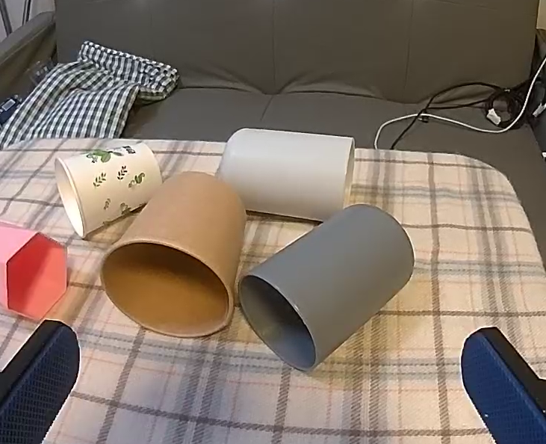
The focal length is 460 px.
[INFO] pixel (x=262, y=65) distance to camera: 965 mm
[INFO] pixel (x=197, y=228) to pixel (x=383, y=260) dist: 115 mm
[INFO] true distance pixel (x=3, y=156) to pixel (x=262, y=65): 627 mm
[INFO] camera range to pixel (x=53, y=253): 321 mm
[INFO] direct distance pixel (x=235, y=87)–pixel (x=53, y=253): 758 mm
[INFO] closer to viewer pixel (x=235, y=87) vs pixel (x=197, y=228): Pixel (x=197, y=228)
